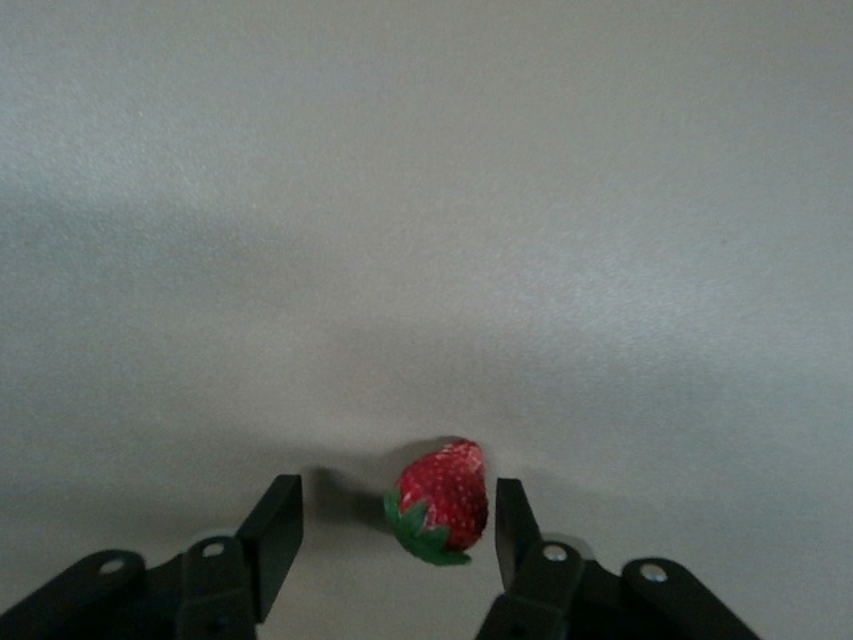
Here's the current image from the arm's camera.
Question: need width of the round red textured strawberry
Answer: 1.2 inches

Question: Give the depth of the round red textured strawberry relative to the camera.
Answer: 5.7 inches

